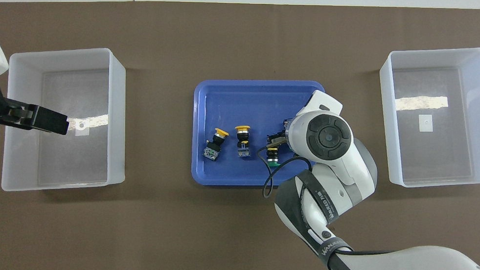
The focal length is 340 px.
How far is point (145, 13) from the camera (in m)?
0.924
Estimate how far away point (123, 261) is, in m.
0.821
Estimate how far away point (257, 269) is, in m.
0.830
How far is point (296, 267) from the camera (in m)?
0.838
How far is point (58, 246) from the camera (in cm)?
82.4
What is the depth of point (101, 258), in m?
0.822
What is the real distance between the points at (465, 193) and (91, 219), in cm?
95.2
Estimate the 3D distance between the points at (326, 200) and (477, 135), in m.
0.561
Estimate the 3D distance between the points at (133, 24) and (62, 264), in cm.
64.2
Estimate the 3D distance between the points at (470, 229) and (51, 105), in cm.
113.5
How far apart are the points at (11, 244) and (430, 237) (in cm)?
104.5
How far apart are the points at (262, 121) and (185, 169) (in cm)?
23.5
